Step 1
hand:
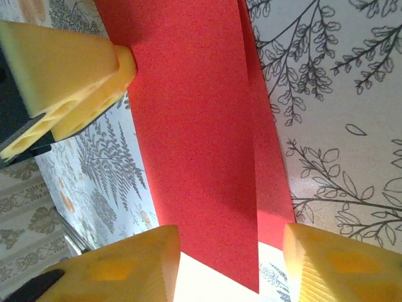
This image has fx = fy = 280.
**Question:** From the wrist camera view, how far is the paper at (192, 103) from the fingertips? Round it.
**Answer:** about 2 inches

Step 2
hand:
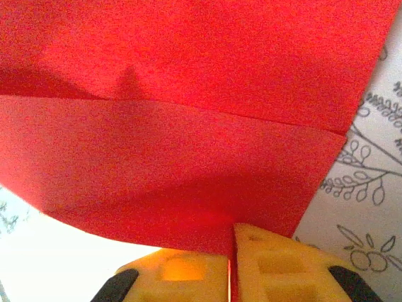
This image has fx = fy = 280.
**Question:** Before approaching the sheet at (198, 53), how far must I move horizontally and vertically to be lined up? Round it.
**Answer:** 0 inches left, 2 inches up

